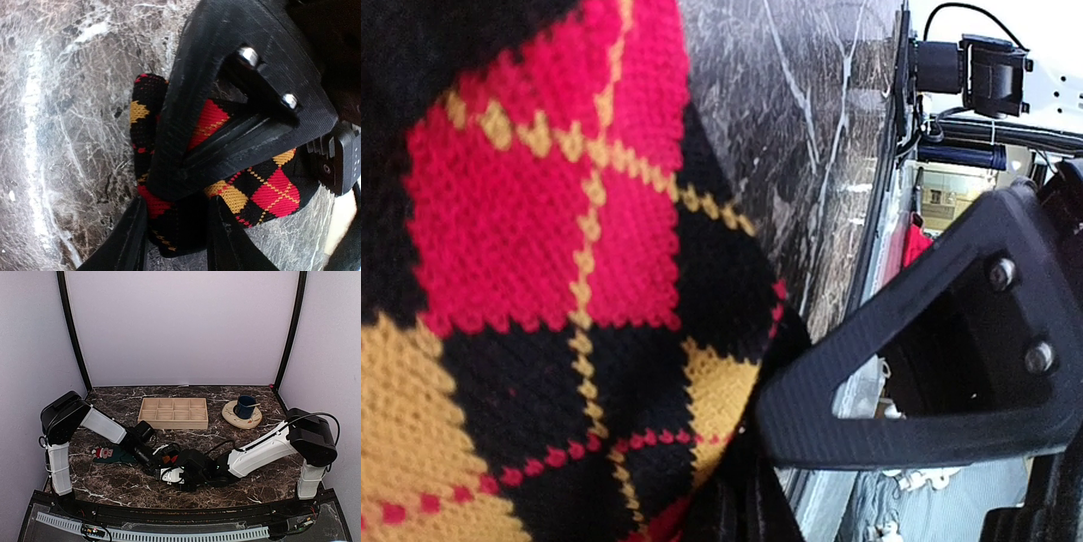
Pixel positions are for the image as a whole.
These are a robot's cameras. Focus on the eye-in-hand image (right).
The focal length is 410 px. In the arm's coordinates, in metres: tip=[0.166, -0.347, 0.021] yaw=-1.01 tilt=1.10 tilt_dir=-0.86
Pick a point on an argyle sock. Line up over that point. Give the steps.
Argyle sock: at (536, 243)
Where the gripper would land: (736, 470)
Gap right in the picture ≈ -0.038 m
Gap up in the picture ≈ 0.065 m
Picture right, in the arm's axes = (cos(yaw), sin(yaw)) = (cos(-1.01), sin(-1.01)) = (0.532, -0.847)
Picture up, in the arm's axes = (-sin(yaw), cos(yaw)) = (0.847, 0.532)
Move = gap right * picture right + gap up * picture up = -0.038 * (0.532, -0.847) + 0.065 * (0.847, 0.532) = (0.035, 0.067) m
Goal = tip + move = (0.166, -0.347) + (0.035, 0.067) = (0.201, -0.280) m
Length of the move = sqrt(0.035^2 + 0.067^2) = 0.076 m
Already lined up (within 0.02 m)? 0.076 >= 0.02, so no
